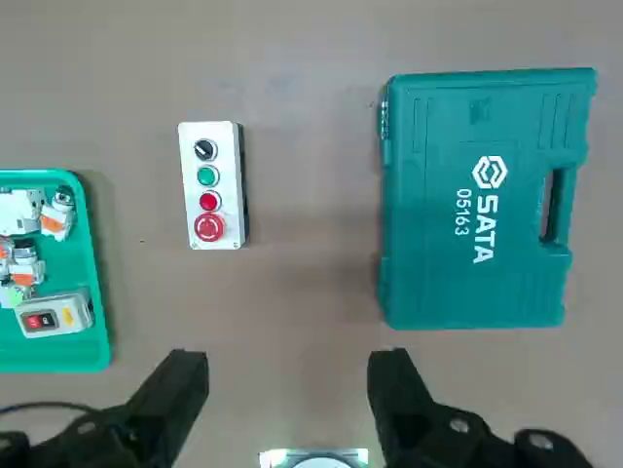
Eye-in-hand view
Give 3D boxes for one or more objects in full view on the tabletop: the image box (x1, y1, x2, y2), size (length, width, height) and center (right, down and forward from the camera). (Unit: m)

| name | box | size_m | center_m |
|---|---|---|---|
| green plastic tool case | [379, 68, 596, 330] | [0.336, 0.261, 0.072] | [0.225, -0.041, 0.524] |

